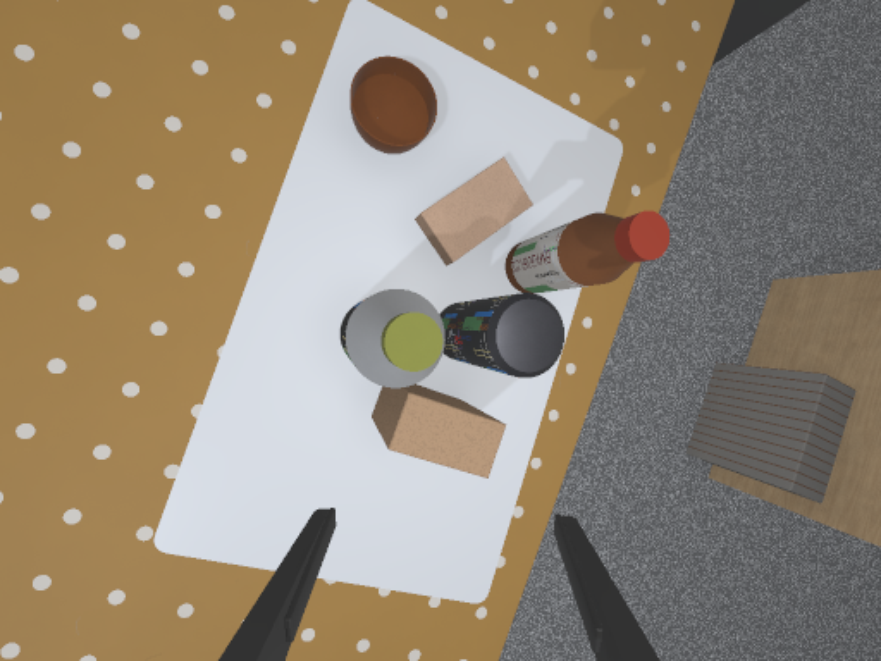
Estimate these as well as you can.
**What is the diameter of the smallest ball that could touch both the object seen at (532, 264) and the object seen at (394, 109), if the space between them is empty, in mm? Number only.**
123

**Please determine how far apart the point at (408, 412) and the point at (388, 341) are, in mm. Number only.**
80

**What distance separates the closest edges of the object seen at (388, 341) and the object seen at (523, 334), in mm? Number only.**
21

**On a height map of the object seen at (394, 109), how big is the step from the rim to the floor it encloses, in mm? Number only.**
20

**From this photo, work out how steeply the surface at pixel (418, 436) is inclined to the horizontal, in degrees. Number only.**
0

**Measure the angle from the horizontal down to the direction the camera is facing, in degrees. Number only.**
74

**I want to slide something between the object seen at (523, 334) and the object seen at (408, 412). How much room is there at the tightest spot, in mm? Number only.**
32

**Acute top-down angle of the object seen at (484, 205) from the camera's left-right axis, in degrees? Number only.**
36

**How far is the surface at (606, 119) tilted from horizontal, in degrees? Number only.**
0

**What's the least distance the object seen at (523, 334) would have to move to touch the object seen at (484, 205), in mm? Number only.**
34

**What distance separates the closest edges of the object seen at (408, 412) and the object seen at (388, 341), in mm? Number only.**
6

